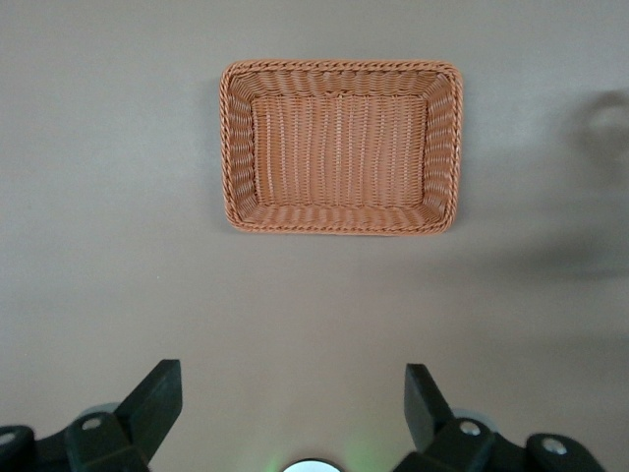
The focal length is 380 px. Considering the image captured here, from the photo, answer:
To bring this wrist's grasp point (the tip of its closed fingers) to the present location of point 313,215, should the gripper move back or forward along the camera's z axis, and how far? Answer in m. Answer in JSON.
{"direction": "forward", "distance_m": 0.440}

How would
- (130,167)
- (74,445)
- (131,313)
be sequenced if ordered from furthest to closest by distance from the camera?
(131,313) > (130,167) > (74,445)

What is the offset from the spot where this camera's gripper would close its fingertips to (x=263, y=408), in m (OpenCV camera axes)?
(-0.088, 0.246, 0.531)

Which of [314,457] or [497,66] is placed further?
[314,457]

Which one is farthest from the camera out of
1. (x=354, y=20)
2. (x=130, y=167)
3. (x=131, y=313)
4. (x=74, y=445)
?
(x=131, y=313)

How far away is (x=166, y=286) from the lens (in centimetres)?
66.2

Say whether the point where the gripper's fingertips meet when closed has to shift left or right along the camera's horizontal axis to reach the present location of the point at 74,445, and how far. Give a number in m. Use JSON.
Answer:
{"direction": "left", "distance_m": 0.052}

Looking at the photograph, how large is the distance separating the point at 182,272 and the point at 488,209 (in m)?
0.52

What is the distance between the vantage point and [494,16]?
567 mm

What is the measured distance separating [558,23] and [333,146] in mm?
380

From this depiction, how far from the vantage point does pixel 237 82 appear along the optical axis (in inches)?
21.68

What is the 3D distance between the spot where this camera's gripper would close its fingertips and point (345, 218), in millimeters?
443

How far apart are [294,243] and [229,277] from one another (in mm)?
128

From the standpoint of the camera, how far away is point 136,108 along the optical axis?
2.004 ft

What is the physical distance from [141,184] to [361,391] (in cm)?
52.4

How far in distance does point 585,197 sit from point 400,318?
35.6 cm

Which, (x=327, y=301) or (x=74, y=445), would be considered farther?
(x=327, y=301)

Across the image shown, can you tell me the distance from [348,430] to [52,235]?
62.8cm

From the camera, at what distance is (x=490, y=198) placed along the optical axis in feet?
2.02

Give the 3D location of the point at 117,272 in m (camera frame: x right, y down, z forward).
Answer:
(-0.349, 0.057, 0.661)

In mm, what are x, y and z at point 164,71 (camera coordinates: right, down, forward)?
(-242, -268, 599)

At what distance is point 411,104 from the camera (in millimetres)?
586

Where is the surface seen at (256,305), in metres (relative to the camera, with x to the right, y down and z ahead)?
(-0.107, 0.113, 0.661)

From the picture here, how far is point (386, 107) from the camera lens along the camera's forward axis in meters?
0.59

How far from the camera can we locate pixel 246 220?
0.59 m

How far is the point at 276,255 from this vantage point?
0.65 m
